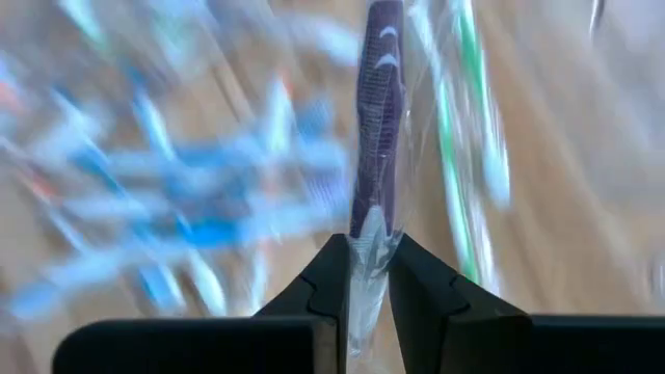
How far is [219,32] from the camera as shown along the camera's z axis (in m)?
0.226

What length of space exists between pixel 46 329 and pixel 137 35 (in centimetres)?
21.2

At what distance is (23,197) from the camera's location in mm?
229

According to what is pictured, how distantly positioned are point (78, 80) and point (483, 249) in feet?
0.966

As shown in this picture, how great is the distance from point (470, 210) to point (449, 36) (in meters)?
0.107

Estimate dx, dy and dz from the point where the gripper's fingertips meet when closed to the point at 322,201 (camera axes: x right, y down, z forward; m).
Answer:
(-0.021, -0.010, 0.101)

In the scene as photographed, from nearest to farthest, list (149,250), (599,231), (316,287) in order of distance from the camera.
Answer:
(316,287)
(599,231)
(149,250)

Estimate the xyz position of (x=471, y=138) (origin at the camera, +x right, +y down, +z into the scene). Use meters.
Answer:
(0.077, -0.029, 0.198)

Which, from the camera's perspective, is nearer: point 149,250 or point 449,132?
point 449,132

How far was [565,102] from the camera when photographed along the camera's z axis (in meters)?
0.204

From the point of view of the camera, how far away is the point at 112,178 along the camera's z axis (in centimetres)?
22.8

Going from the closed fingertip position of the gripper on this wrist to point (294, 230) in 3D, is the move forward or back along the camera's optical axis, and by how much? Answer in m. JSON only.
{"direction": "forward", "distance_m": 0.104}

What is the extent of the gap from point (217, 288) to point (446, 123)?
17.5cm

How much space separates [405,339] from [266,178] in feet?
0.508

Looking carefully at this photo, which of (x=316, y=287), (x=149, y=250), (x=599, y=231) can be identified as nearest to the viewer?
(x=316, y=287)

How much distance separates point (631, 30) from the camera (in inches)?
8.02

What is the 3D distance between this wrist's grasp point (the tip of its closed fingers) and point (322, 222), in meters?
0.104

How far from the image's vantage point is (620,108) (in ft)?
0.659

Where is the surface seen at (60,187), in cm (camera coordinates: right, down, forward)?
(-18.4, 0.0, 22.0)

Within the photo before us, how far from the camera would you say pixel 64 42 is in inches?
9.49

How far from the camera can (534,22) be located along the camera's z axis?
0.210 meters

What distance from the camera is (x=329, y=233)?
0.211 metres

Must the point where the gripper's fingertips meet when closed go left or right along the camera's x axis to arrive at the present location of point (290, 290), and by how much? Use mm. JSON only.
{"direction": "left", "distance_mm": 20}

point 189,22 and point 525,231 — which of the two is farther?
point 189,22

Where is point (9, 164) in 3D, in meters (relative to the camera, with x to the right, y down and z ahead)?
(-0.229, -0.015, 0.232)

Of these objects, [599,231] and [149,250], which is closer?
[599,231]

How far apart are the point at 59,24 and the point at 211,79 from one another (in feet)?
0.413
